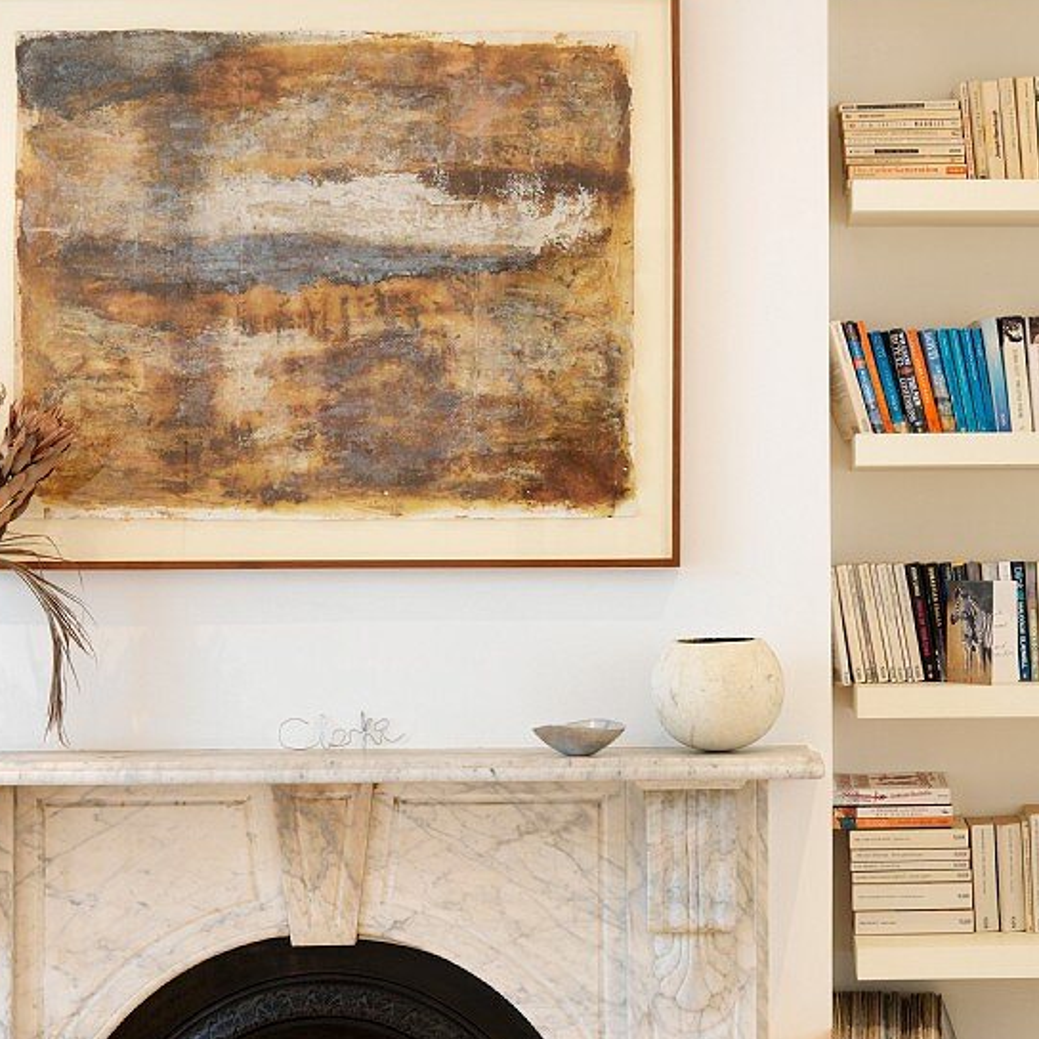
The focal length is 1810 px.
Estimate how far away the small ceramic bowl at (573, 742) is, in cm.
262.3
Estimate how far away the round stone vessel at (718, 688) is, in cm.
262.9
